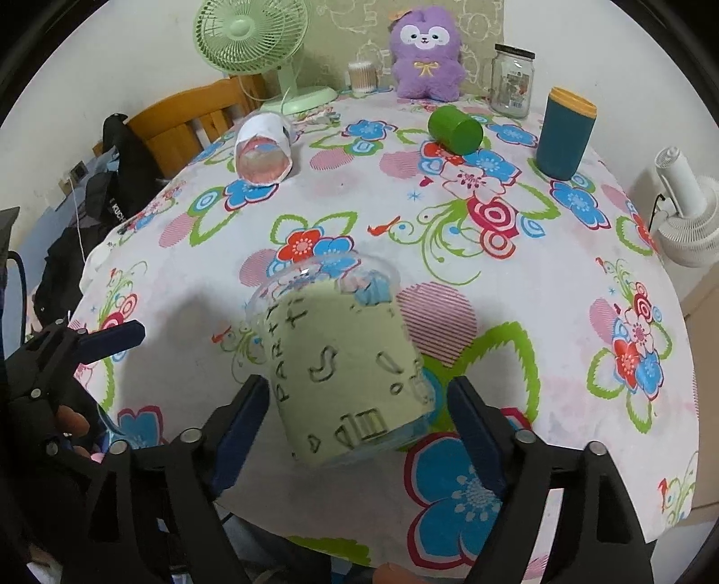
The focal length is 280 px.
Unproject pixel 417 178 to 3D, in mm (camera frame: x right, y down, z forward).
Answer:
(58, -126, 247)

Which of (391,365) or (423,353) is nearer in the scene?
(391,365)

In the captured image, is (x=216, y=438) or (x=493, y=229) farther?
(x=493, y=229)

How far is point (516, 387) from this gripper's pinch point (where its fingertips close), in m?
0.089

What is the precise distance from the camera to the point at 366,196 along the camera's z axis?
0.238 metres

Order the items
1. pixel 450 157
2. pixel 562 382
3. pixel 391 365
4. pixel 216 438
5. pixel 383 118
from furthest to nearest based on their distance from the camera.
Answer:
1. pixel 383 118
2. pixel 450 157
3. pixel 562 382
4. pixel 391 365
5. pixel 216 438

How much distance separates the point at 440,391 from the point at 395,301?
2.51 inches

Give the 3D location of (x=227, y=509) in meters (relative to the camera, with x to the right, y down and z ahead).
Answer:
(-0.075, 0.116, 0.114)

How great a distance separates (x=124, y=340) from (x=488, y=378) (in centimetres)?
23.0

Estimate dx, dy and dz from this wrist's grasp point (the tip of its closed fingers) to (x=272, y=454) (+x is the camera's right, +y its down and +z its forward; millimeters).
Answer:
(-48, 45, 2)

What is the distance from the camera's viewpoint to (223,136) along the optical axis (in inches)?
16.72

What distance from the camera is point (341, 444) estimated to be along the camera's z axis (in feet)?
0.262

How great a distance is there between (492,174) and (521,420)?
9.49 inches

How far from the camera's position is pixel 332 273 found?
7.61 inches

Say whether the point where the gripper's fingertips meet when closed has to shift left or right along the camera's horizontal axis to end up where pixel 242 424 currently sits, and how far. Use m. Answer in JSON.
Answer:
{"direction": "left", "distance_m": 0.041}

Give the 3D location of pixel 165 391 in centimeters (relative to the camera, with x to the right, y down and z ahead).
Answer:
(-13.8, 6.1, 15.7)

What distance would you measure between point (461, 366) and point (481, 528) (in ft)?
0.306

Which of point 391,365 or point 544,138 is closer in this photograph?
point 391,365

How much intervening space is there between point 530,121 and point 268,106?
20.08 inches

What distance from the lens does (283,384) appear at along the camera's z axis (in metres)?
0.095

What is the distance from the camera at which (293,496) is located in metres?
0.118

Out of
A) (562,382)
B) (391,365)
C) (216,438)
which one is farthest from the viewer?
(562,382)

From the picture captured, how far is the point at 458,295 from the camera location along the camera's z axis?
171mm

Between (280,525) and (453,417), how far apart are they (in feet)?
0.352

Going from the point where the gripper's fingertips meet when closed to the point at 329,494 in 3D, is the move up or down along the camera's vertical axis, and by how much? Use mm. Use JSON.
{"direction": "down", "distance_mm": 59}

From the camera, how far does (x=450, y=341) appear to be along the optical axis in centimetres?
15.6

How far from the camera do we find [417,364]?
10.0 centimetres
